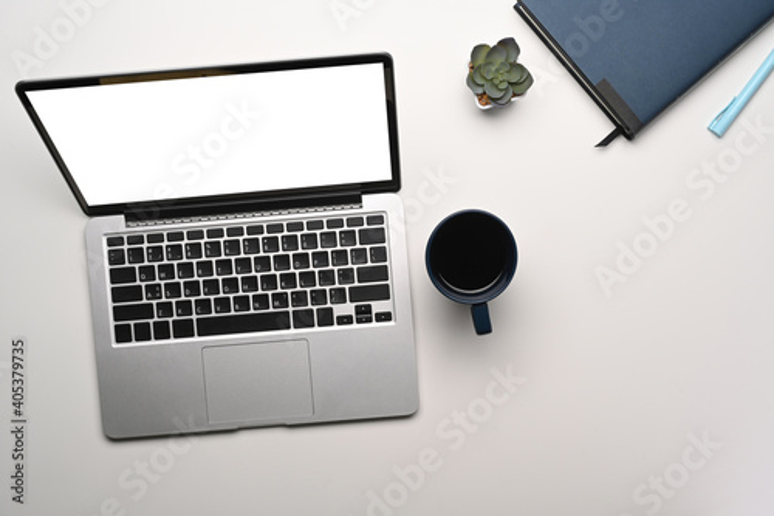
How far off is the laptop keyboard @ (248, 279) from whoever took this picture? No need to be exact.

97 cm

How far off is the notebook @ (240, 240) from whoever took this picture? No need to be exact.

97 cm

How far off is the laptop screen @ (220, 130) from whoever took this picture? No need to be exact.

93 cm

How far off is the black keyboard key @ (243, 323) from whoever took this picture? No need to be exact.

97 cm

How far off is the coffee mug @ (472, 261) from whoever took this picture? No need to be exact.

95 cm

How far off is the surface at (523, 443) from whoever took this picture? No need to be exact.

100 cm

